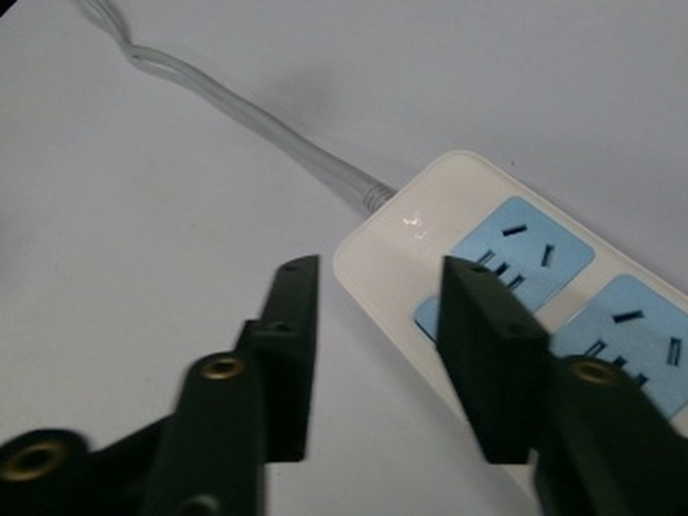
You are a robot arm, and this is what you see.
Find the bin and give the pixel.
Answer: I can't see the bin here.
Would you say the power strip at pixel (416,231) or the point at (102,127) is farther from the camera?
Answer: The point at (102,127) is further away.
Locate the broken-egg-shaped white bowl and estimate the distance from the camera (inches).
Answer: I can't tell, because I don't see any broken-egg-shaped white bowl.
